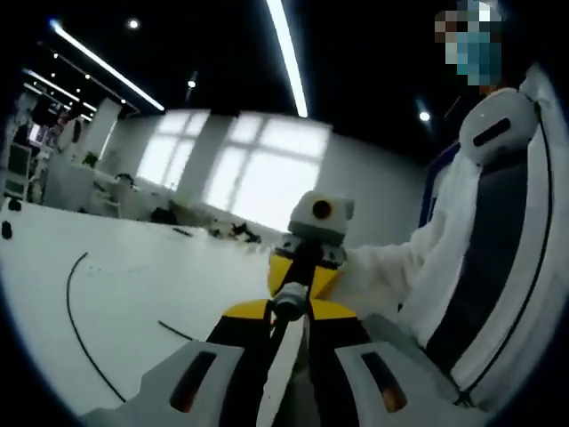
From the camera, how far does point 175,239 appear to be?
103.6cm

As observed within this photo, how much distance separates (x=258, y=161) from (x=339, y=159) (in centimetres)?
116.0

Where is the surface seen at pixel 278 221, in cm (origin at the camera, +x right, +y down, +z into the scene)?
(-10.8, 9.2, 253.4)

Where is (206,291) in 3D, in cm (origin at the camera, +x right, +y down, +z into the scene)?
(-28.9, 27.9, 59.5)

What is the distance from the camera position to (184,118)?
297.3 cm

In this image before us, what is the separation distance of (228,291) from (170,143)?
11.413ft

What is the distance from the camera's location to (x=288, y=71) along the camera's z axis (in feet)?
4.93

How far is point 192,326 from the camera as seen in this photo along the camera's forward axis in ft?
1.22

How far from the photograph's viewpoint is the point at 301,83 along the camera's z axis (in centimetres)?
164.5

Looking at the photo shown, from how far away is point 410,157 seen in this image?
229.7 cm

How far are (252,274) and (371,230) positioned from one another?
1.84 metres

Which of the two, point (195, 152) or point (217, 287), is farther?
point (195, 152)

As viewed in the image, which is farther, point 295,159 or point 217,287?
point 295,159

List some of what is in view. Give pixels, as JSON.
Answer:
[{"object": "cable gland", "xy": [289, 303]}]

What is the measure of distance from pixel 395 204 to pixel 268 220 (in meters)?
1.77

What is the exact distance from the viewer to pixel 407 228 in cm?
221.2

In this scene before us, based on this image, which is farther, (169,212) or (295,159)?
(295,159)

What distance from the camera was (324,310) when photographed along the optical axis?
0.294ft
